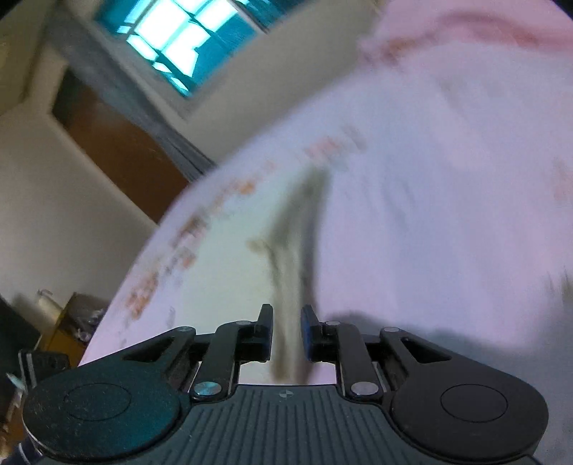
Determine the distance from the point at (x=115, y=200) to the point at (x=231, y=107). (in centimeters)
168.7 centimeters.

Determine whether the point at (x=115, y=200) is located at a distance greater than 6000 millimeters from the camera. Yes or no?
No.

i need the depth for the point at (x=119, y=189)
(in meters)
2.402 meters.

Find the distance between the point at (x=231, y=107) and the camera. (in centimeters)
165.5 centimeters.

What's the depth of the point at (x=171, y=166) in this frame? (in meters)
2.047 meters.

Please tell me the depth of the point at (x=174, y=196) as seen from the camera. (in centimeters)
226.8 centimeters.

